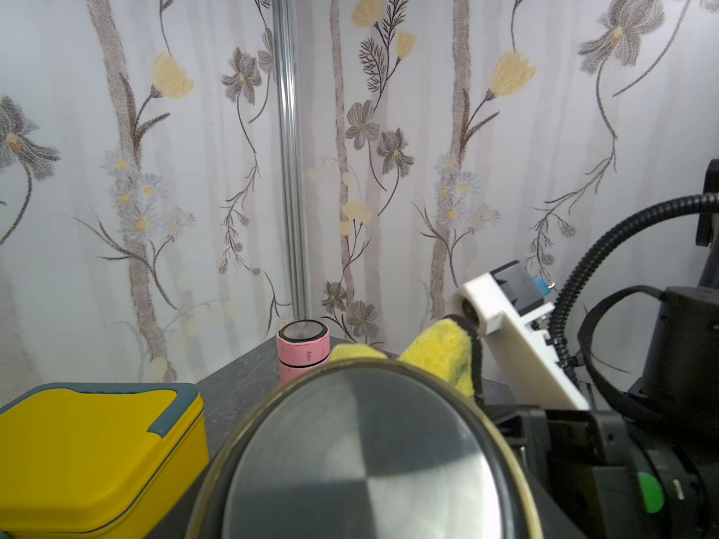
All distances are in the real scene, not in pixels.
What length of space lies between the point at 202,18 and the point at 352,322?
2.378 ft

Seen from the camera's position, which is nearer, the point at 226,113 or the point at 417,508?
the point at 417,508

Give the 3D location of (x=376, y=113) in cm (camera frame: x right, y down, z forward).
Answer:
(4.1, -34.0, 70.1)

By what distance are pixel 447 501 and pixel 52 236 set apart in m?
0.62

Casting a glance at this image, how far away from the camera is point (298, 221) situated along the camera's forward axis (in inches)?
33.60

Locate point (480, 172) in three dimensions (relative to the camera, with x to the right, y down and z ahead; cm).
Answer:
(25.8, -19.3, 63.2)

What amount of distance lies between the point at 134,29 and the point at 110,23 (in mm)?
34

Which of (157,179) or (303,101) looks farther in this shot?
(303,101)

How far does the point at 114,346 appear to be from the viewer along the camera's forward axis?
1.765 feet

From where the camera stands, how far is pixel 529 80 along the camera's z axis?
559 mm

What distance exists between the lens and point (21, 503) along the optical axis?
251 millimetres

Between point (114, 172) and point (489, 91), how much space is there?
69.6cm

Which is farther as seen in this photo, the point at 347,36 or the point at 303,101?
the point at 303,101

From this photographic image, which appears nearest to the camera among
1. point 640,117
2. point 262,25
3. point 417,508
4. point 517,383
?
point 417,508

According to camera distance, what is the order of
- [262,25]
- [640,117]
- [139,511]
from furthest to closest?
[262,25]
[640,117]
[139,511]

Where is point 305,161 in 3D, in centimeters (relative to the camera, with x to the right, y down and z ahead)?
(-14.3, -27.3, 81.5)

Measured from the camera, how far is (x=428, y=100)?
0.65 m

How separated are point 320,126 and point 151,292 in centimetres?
51.7

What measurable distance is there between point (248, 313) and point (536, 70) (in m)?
0.80

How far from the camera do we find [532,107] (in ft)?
1.86

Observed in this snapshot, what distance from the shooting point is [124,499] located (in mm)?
268

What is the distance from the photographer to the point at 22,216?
433mm

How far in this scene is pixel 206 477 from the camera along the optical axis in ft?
0.23
